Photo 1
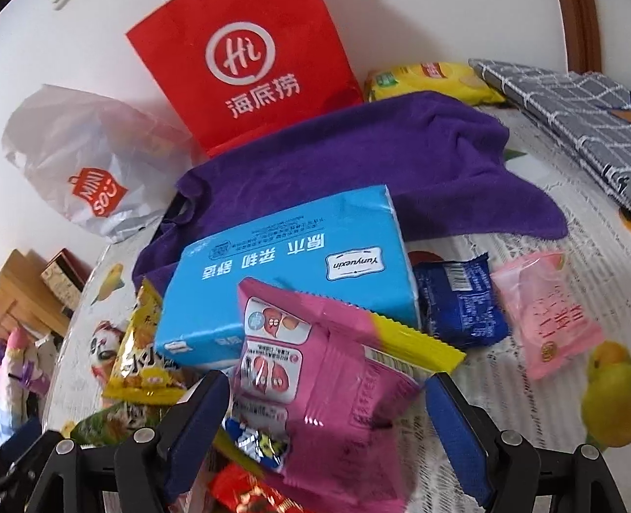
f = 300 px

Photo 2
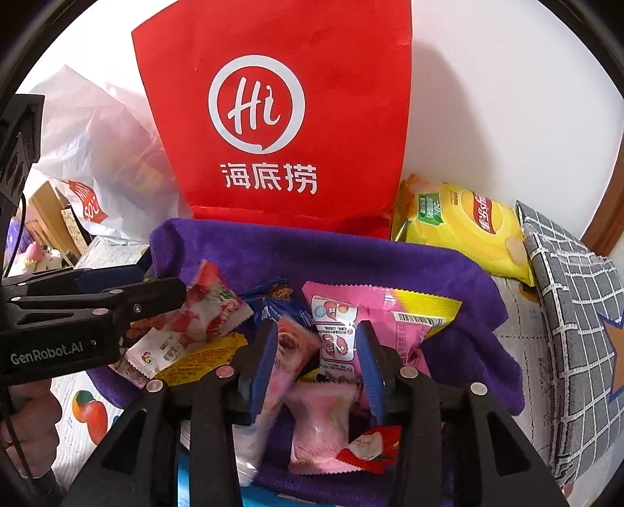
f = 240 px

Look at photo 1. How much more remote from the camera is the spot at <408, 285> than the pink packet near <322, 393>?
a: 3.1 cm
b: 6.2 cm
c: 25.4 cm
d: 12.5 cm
a
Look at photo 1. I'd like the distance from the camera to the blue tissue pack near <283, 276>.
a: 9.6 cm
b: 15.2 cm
b
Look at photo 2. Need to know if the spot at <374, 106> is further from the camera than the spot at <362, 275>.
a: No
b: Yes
a
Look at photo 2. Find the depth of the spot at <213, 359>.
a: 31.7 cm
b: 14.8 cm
b
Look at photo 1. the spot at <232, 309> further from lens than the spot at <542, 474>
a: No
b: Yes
b
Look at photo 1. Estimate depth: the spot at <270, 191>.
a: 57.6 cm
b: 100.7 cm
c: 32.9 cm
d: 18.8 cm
c
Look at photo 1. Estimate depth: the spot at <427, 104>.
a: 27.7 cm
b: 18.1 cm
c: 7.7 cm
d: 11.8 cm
a
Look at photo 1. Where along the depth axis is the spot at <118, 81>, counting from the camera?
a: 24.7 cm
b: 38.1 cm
b
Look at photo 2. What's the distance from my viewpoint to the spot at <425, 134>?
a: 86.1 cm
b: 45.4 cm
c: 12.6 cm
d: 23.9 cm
d
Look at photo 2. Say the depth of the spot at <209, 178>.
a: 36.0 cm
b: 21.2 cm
b
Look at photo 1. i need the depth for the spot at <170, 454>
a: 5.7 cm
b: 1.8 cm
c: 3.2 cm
a
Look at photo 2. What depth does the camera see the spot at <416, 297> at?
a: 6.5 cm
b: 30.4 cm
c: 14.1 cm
c
